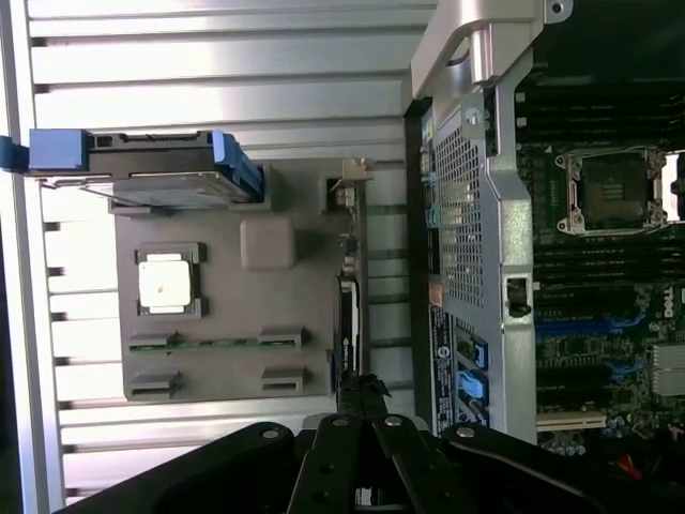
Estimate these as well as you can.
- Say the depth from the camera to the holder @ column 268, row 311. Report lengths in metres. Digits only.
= 0.371
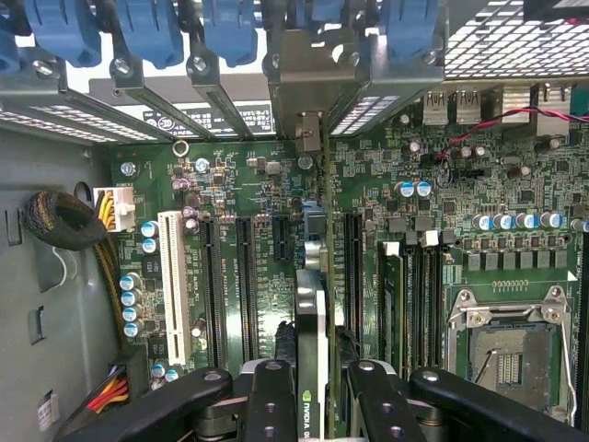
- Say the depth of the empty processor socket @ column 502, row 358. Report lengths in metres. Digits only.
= 0.219
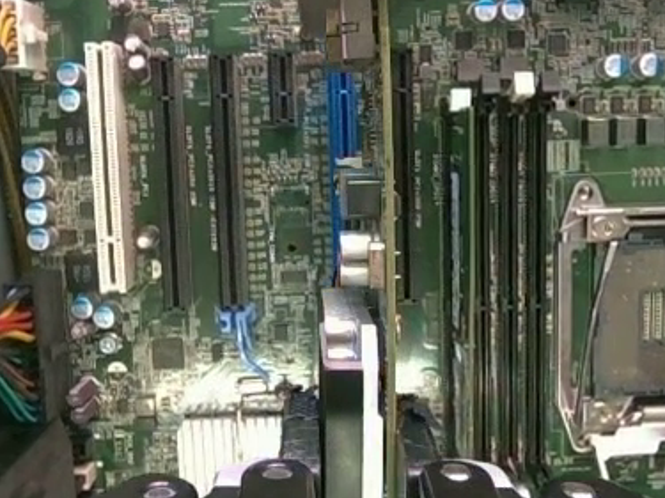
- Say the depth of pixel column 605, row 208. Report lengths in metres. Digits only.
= 0.254
